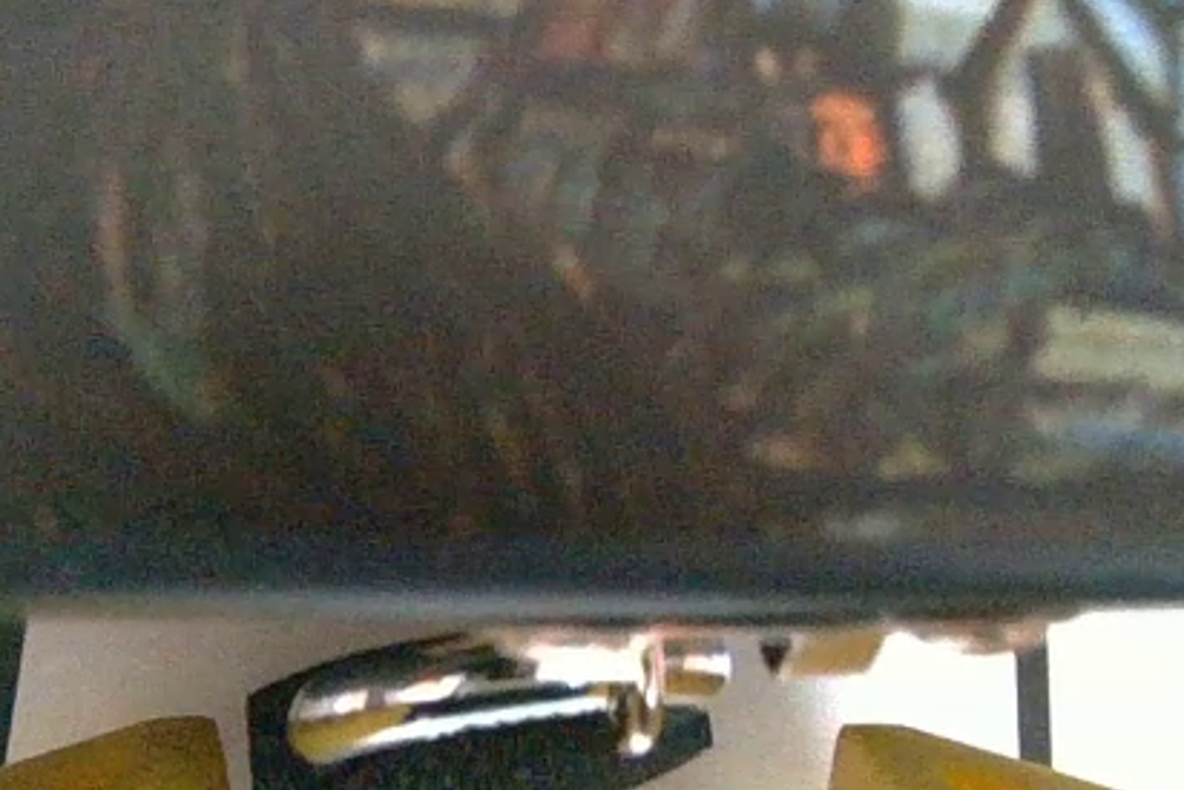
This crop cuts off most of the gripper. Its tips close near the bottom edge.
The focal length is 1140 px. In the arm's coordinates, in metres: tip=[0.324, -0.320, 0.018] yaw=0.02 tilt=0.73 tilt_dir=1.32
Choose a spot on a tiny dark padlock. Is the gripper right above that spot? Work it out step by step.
Tiny dark padlock: pixel (475, 739)
Where the gripper would land: (528, 779)
Offset right in the image ≈ -0.004 m
Offset up in the image ≈ 0.003 m
Image right, in the arm's axes = (cos(yaw), sin(yaw)) = (cos(0.02), sin(0.02)) = (1.000, 0.020)
Image up, in the arm's axes = (-sin(yaw), cos(yaw)) = (-0.020, 1.000)
Move = offset right × image right + offset up × image up = -0.004 × (1.000, 0.020) + 0.003 × (-0.020, 1.000) = (-0.004, 0.003) m
New position = tip + move = (0.324, -0.320) + (-0.004, 0.003) = (0.320, -0.317) m
Distance to move = √((-0.004)² + 0.003²) = 0.005 m
Lined up (within 0.02 m)? 0.005 < 0.02, so yes
